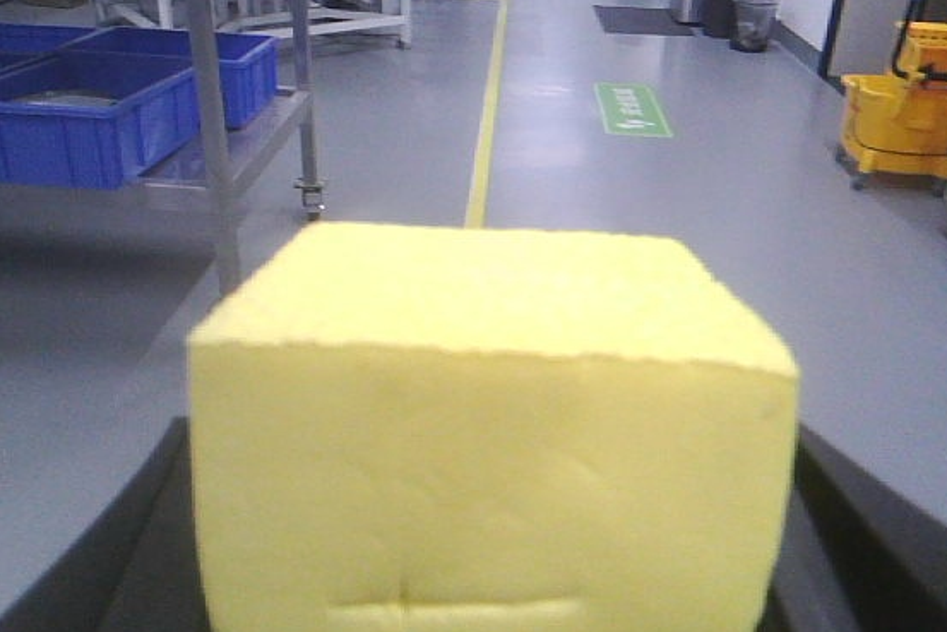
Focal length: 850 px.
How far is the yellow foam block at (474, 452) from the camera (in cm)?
7.6
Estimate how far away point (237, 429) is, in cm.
7.4
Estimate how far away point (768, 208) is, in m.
2.68
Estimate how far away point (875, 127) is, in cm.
279.6
